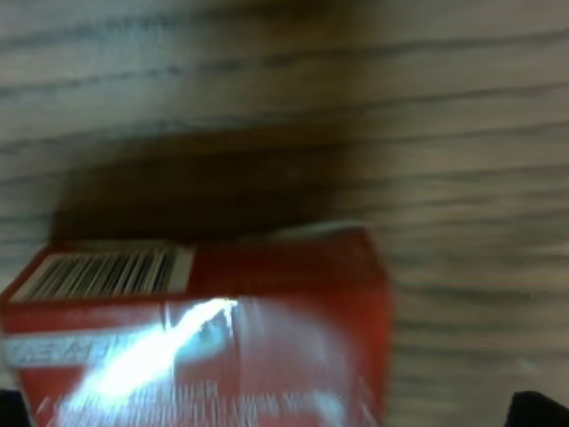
How far is pixel <529, 139> from me, looking through this camera? Use millimeters. A rough figure will do.

Approximately 108 millimeters.

distance camera pixel <241, 261>
Use millimeters. A rough figure will do.

Approximately 97 millimeters.

Tell me the distance from the viewpoint to pixel <354, 97>. Use millimeters. A rough figure will do.

Approximately 102 millimeters.

